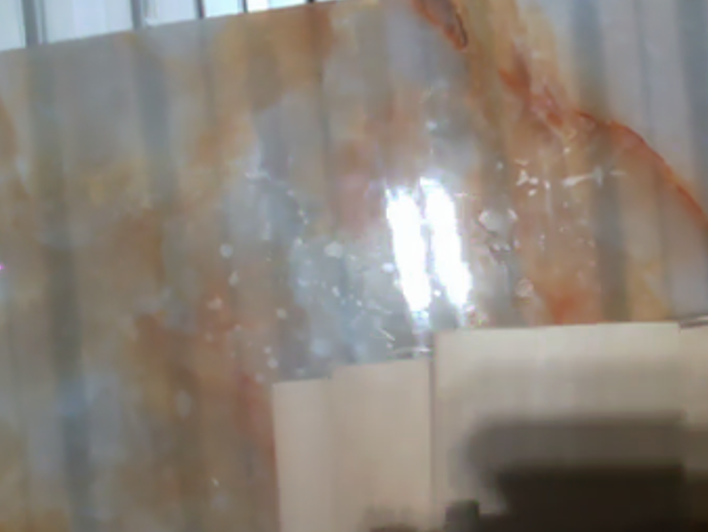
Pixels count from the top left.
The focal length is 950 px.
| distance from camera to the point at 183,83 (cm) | 41.2 |
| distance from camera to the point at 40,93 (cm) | 41.8 |
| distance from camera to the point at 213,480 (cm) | 40.0 |
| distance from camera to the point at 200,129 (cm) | 41.0 |
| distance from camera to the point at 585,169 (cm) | 39.1 |
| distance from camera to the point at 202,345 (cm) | 40.4 |
